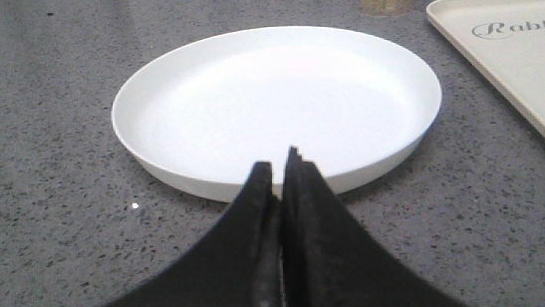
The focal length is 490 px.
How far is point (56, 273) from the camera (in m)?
0.194
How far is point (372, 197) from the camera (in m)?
0.222
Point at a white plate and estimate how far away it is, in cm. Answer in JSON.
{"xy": [277, 108], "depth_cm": 30.0}
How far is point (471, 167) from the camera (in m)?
0.237
